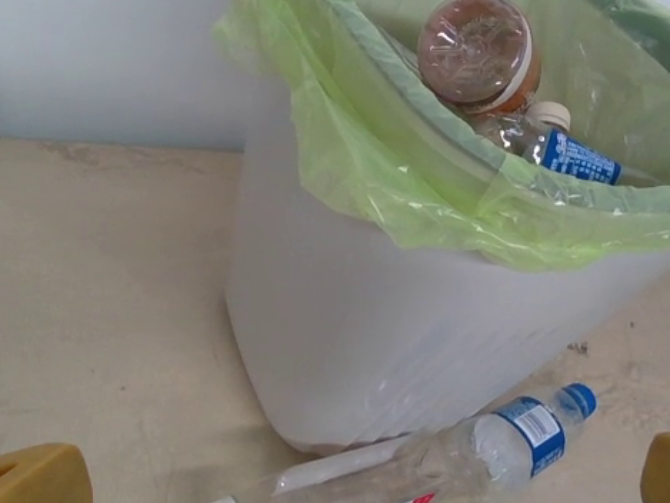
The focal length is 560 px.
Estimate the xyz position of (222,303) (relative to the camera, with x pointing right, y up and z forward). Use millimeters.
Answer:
(-94, -44, 469)

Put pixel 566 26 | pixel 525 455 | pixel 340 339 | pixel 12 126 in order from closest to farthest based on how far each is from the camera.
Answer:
pixel 340 339
pixel 566 26
pixel 525 455
pixel 12 126

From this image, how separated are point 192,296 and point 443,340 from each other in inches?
10.53

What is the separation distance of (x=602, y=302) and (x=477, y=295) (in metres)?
0.103

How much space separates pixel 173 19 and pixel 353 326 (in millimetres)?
366

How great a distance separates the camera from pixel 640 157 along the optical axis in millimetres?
338

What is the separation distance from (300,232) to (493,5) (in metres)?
0.147

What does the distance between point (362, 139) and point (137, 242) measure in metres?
0.352

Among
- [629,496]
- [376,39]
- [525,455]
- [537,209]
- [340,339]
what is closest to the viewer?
[537,209]

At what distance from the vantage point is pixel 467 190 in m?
0.174

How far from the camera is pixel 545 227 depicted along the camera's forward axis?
0.579 feet

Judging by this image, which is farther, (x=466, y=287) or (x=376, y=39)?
(x=466, y=287)

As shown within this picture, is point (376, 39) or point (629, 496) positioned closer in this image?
point (376, 39)

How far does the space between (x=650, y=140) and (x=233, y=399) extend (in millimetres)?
334

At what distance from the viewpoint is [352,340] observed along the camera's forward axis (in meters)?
0.273

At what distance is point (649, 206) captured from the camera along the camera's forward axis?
18.2cm

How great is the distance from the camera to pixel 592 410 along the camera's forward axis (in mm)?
463

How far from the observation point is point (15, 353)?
1.283ft

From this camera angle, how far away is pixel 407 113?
178mm

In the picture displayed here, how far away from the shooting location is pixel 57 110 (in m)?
0.537

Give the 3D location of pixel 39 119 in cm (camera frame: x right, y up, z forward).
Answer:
(-28.1, 12.6, 53.9)

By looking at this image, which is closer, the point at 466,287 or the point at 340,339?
the point at 466,287

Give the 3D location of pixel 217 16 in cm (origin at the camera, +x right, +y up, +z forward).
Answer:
(-10.5, 21.1, 50.4)
